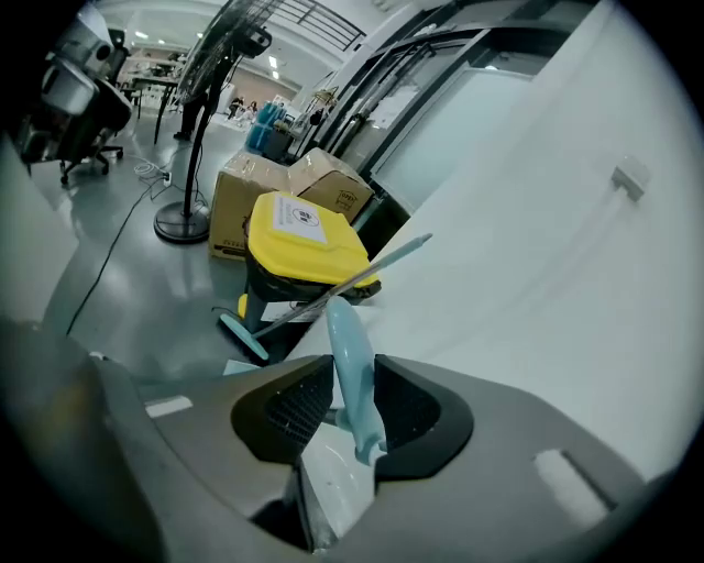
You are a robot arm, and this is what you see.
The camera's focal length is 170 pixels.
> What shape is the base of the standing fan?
Round, like a disc
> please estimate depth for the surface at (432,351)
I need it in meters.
0.354 m, roughly.
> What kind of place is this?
A large indoor workspace
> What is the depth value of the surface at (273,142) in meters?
The surface at (273,142) sits about 2.040 m away.
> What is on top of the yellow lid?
It has a white label with dark printed markings on it.
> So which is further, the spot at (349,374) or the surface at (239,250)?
The more distant is the surface at (239,250).
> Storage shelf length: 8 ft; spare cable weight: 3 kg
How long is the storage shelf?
8 ft
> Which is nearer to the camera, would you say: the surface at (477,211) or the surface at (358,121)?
That would be the surface at (477,211).
